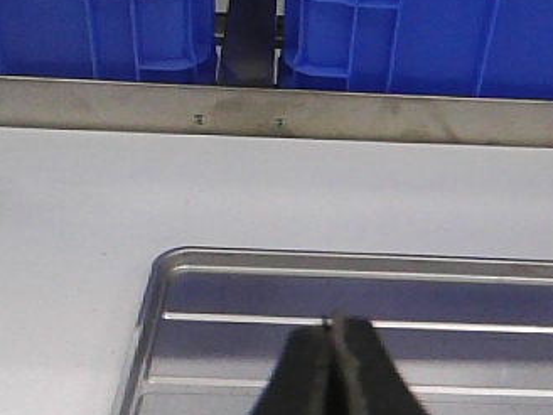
- What's the camera's distance to the surface at x=317, y=68 (inches)?
- The surface at x=317, y=68 has a depth from the camera of 22.7 inches.
- i need the depth for the surface at x=272, y=21
(Unit: inches)
- The surface at x=272, y=21 sits 25.9 inches from the camera.
- Find a grey metal tray. Give the pixel, then the depth in inches.
- x=226, y=284, 17.2 inches
